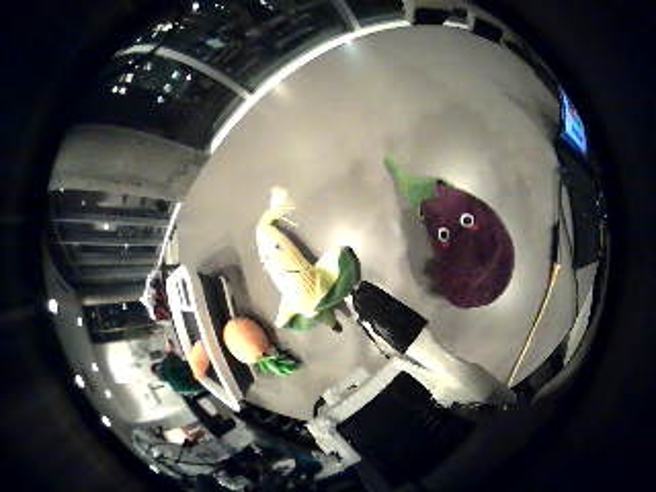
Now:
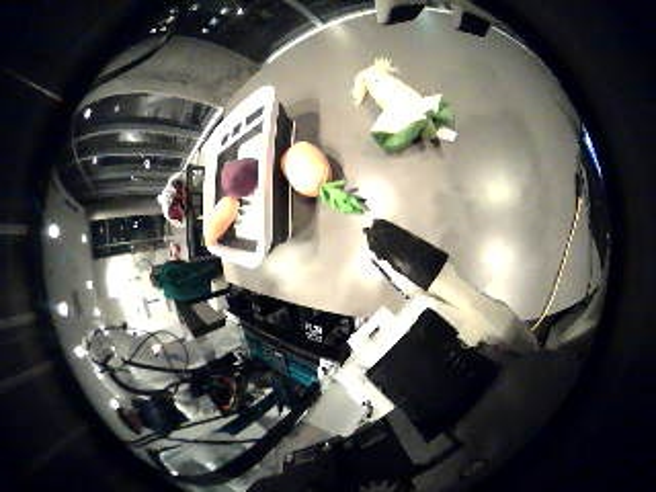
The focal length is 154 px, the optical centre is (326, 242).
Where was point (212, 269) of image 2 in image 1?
hidden
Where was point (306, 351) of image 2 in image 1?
[302, 446]
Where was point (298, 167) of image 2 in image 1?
[235, 352]
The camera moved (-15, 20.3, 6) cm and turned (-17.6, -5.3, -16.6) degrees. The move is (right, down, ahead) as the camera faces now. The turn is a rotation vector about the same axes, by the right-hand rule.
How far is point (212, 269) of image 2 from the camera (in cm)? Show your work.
Match in image 1: hidden, so can't triangulate
Estimated depth ~ 184.1 cm
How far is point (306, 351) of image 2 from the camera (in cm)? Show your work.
Match in image 1: (302, 446)
Lens distortion: too large to triangulate
Estimated depth ~ 31.5 cm
